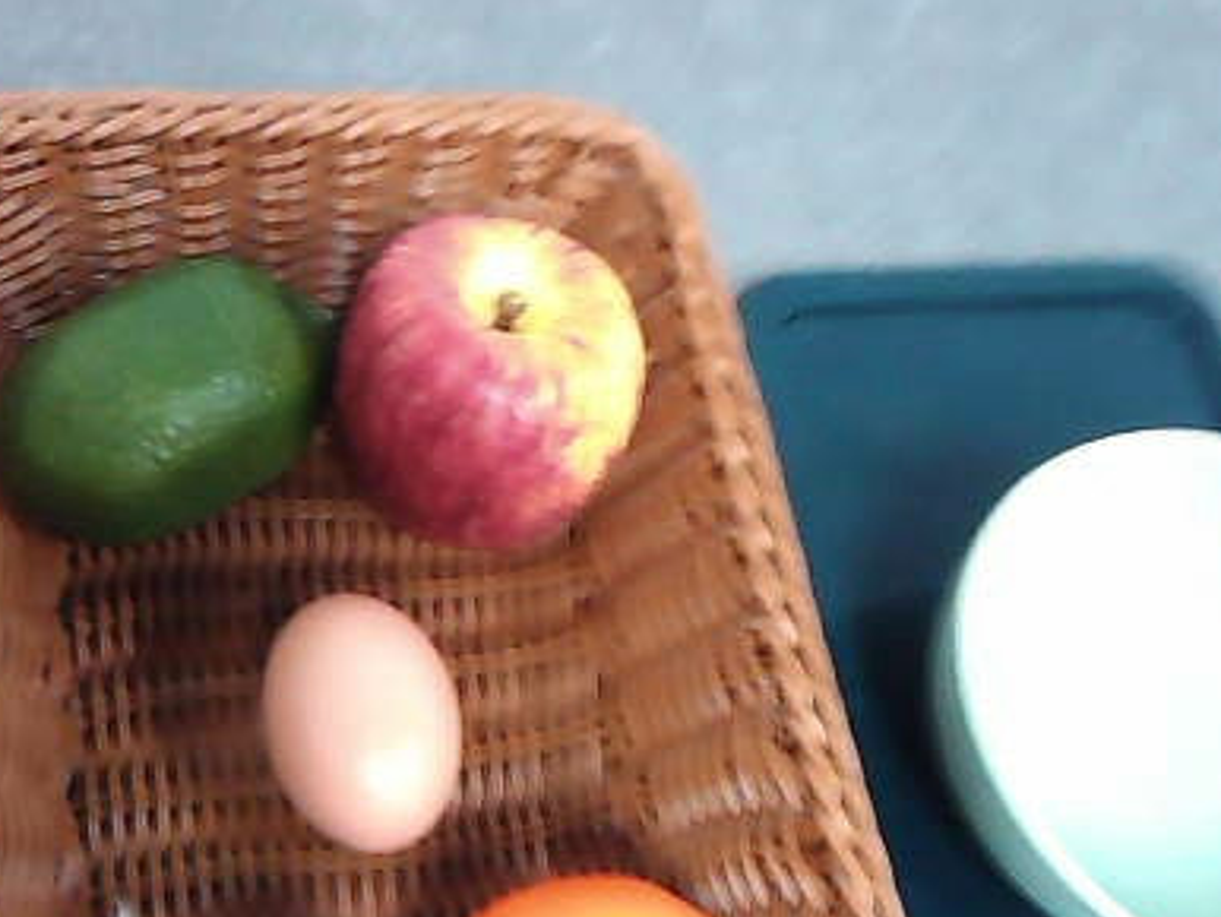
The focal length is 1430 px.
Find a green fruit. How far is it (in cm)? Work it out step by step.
Position in the image: (172, 393)
Opposite edges: (6, 491), (322, 311)
Size in the image = √((322 − 6)² + (491 − 311)²) = 364 px
Physical size ≈ 8.3 cm
Depth = focal length × physical size ÷ size in the image = 1430 × 8.3 ÷ 364 = 32.6 cm
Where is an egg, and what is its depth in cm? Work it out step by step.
Position in the image: (362, 725)
Opposite edges: (362, 596), (362, 849)
Size in the image = 849 − 596 = 253 px
Physical size ≈ 5.6 cm
Depth = focal length × physical size ÷ size in the image = 1430 × 5.6 ÷ 253 = 31.7 cm
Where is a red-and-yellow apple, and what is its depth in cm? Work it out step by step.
Position in the image: (488, 355)
Opposite edges: (462, 541), (515, 223)
Size in the image = √((515 − 462)² + (541 − 223)²) = 322 px
Physical size ≈ 7.3 cm
Depth = focal length × physical size ÷ size in the image = 1430 × 7.3 ÷ 322 = 32.4 cm
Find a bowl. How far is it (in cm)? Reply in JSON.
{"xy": [1178, 662], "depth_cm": 39.7}
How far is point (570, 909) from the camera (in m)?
0.287
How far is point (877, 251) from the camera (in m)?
0.441
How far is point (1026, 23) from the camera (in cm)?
48.9
